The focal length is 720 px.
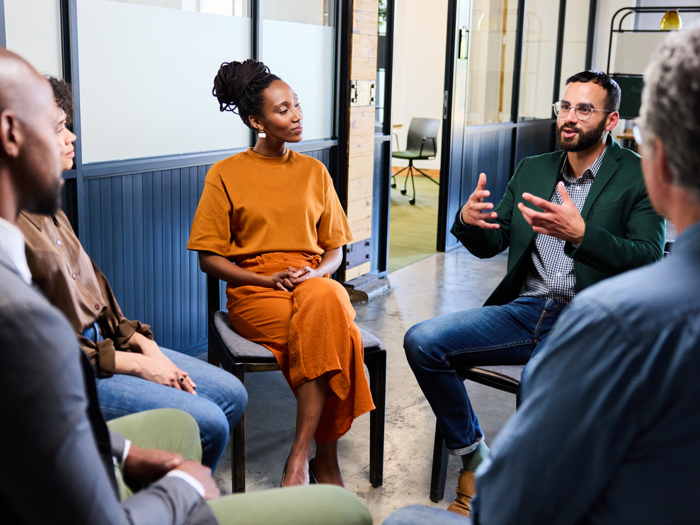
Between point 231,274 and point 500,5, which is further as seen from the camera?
point 500,5

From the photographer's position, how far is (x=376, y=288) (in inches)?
165

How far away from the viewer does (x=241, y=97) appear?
240 centimetres

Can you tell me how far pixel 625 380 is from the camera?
2.42 ft

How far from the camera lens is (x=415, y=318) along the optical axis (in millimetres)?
3786

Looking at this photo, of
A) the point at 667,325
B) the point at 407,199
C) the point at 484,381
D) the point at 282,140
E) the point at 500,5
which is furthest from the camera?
the point at 407,199

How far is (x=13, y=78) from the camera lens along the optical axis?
0.86 metres

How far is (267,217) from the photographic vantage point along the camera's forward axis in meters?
2.29

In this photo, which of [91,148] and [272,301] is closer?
[272,301]

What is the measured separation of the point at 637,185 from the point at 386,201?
240 cm

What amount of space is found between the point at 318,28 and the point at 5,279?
3.11m

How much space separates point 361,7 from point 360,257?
138cm

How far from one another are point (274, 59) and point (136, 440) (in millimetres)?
2423

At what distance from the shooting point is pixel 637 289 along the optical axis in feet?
2.49

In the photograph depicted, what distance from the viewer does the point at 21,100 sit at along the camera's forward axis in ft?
2.84

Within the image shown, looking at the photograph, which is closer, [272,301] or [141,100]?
[272,301]

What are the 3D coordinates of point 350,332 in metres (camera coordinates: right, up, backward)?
(0.00, -0.20, -2.04)

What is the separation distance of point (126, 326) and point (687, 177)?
1433mm

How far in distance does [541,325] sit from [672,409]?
138 centimetres

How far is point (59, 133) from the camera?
5.68 feet

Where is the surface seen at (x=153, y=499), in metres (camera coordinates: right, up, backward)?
(-0.26, -0.32, -0.97)

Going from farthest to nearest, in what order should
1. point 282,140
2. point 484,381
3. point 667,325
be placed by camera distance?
point 282,140, point 484,381, point 667,325

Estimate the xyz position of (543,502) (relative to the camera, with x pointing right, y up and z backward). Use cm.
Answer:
(21, -26, -78)
